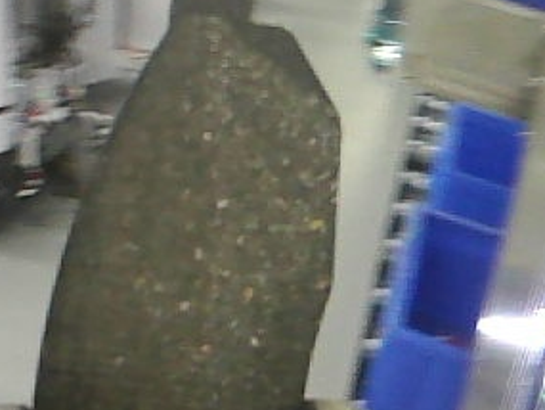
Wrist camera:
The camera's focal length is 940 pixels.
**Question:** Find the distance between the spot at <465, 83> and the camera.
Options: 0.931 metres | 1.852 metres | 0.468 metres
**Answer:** 0.931 metres

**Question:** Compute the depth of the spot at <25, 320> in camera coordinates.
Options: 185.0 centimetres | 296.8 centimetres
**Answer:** 185.0 centimetres

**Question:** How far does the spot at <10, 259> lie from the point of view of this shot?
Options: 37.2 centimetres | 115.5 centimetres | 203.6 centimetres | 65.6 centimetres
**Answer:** 203.6 centimetres

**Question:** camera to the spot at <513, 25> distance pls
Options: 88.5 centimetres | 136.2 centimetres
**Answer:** 88.5 centimetres

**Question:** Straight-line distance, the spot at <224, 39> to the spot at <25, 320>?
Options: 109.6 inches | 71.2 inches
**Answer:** 71.2 inches

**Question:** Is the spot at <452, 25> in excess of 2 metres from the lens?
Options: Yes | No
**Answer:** No

